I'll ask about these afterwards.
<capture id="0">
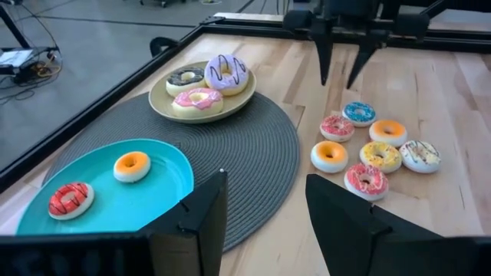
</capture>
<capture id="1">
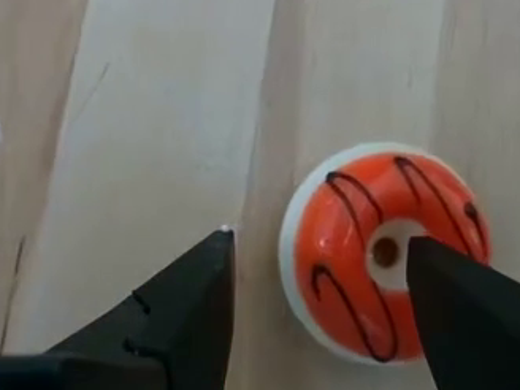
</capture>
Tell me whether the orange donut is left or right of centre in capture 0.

left

